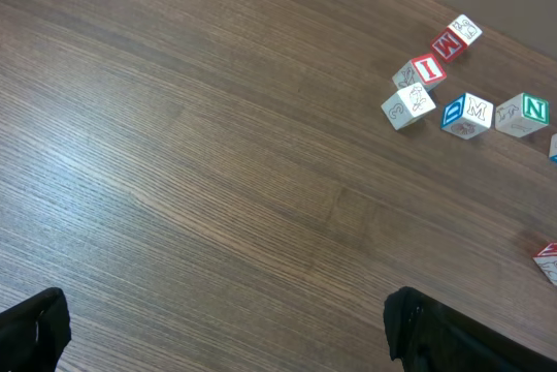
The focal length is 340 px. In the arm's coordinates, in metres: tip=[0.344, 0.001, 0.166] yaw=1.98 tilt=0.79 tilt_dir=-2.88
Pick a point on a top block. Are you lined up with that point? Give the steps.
Top block: pixel (462, 32)
Spot straight below the gripper: (196, 300)
Error right in the picture ≈ 0.264 m
Error up in the picture ≈ 0.270 m
Picture right, in the arm's axes = (cos(yaw), sin(yaw)) = (cos(1.98), sin(1.98)) = (-0.398, 0.917)
Picture up, in the arm's axes = (-sin(yaw), cos(yaw)) = (-0.917, -0.398)
Move = error right · picture right + error up · picture up = 0.264 · (-0.398, 0.917) + 0.270 · (-0.917, -0.398) = (-0.353, 0.135) m
New position = tip + move = (0.344, 0.001) + (-0.353, 0.135) = (-0.009, 0.136) m
Length of the move = √((-0.353)² + 0.135²) = 0.378 m
Lined up (within 0.02 m)? 0.378 ≥ 0.02, so no
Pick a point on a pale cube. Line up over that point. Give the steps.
Pale cube: pixel (410, 103)
Spot straight below the gripper: (196, 300)
Error right in the picture ≈ 0.189 m
Error up in the picture ≈ 0.177 m
Picture right, in the arm's axes = (cos(yaw), sin(yaw)) = (cos(1.98), sin(1.98)) = (-0.398, 0.917)
Picture up, in the arm's axes = (-sin(yaw), cos(yaw)) = (-0.917, -0.398)
Move = error right · picture right + error up · picture up = 0.189 · (-0.398, 0.917) + 0.177 · (-0.917, -0.398) = (-0.238, 0.103) m
New position = tip + move = (0.344, 0.001) + (-0.238, 0.103) = (0.106, 0.104) m
Length of the move = √((-0.238)² + 0.103²) = 0.259 m
Already lined up (within 0.02 m)? 0.259 ≥ 0.02, so no
